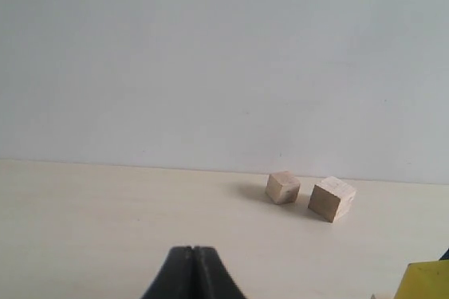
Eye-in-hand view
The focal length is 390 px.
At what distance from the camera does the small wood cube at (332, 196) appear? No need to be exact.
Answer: roughly 25 inches
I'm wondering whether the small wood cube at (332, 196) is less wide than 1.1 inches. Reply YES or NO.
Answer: NO
